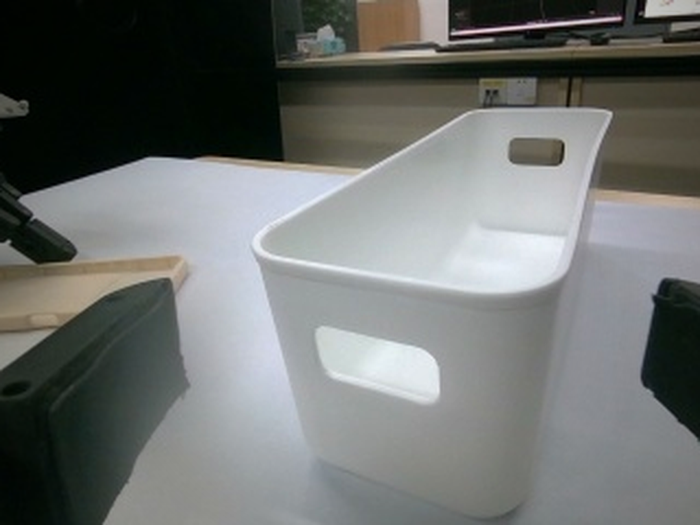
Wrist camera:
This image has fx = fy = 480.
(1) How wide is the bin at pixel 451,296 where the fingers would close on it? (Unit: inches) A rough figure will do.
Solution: 4 inches.
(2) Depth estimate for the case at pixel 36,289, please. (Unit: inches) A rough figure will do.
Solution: 14 inches.
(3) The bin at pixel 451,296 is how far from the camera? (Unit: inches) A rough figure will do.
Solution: 5 inches.
